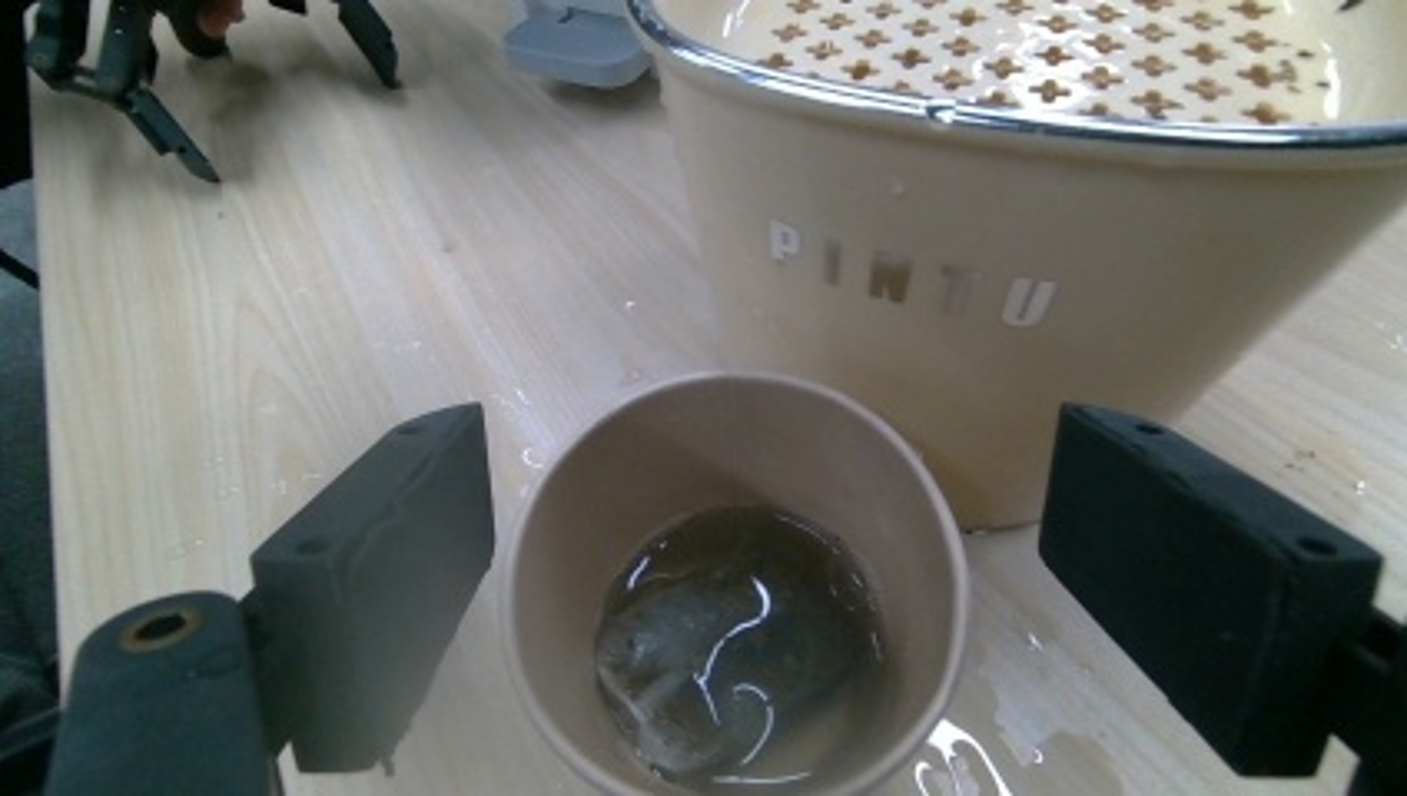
What's the distance between the strainer bin seen at [1027, 213] and the cup seen at [741, 582]?
Approximately 92 millimetres
the tea bag, width
Approximately 57 millimetres
Could you estimate how far the tea bag is from the camera?
Approximately 146 millimetres
Estimate how far from the lens the cup is.
Approximately 155 millimetres
